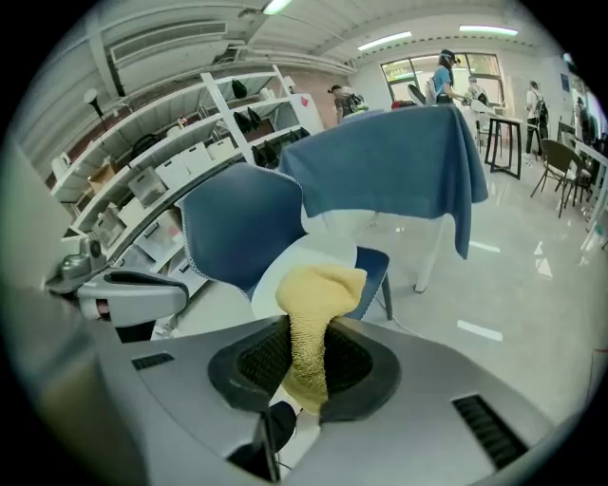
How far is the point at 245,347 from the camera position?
0.056 meters

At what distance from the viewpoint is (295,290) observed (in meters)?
0.108

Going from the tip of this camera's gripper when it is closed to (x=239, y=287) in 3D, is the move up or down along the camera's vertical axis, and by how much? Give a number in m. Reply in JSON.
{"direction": "down", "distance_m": 0.105}

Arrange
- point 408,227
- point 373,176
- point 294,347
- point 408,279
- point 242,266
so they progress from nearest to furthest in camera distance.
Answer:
point 294,347, point 373,176, point 242,266, point 408,279, point 408,227

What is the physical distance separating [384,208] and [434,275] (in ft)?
1.906

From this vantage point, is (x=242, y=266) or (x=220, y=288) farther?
(x=220, y=288)

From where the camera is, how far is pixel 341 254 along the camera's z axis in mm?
443

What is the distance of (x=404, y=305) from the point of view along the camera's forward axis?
62.1 cm

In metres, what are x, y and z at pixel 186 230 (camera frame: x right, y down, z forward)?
(-0.361, -0.043, 0.356)

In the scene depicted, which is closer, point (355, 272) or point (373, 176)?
point (355, 272)

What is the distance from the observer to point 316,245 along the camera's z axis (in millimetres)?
526

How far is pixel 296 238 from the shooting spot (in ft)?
2.029

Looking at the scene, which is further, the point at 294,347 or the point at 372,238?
the point at 372,238

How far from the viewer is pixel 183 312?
1.245m

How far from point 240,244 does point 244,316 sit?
822 mm

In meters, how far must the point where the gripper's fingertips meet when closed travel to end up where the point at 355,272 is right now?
0.062

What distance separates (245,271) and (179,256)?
1.193 metres

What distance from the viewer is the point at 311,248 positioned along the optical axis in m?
0.526

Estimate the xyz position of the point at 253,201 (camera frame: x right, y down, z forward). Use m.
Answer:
(-0.191, -0.153, 0.482)

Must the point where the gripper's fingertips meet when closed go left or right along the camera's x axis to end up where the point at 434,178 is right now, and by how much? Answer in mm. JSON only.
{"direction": "right", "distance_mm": 327}

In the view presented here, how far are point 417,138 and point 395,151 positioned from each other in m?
0.066

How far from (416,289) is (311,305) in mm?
798

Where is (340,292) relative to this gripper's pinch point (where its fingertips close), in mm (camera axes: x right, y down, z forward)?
(35, -13, 7)

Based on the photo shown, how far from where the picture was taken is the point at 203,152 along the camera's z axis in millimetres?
1035

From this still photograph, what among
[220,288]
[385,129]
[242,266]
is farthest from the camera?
[220,288]

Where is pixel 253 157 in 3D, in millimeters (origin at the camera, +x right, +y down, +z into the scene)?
(-586, -959, 1374)

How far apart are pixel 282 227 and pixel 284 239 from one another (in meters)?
0.052
